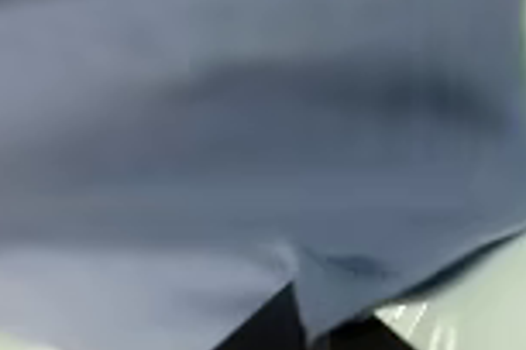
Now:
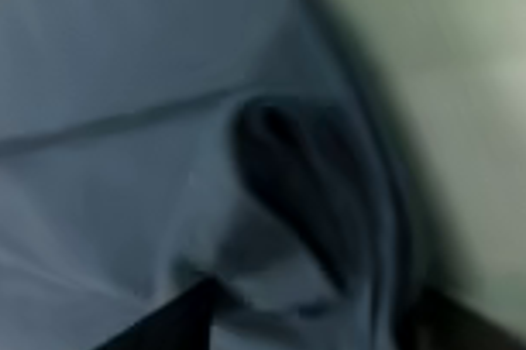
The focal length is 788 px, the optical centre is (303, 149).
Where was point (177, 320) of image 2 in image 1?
on the gripper
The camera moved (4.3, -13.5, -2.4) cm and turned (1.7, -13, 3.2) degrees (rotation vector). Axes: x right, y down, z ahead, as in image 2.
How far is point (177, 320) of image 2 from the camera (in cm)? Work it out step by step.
In image 1: it moves with the camera, so can't triangulate
Depth ≈ 16.4 cm
